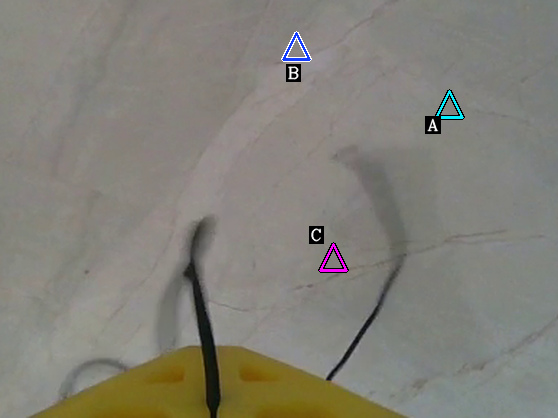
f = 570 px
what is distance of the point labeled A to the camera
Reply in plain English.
Close to 208 mm.

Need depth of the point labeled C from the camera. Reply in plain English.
That's 219 mm.

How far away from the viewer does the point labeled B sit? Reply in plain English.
Estimated at 216 mm.

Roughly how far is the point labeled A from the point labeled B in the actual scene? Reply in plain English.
Somewhere around 59 mm.

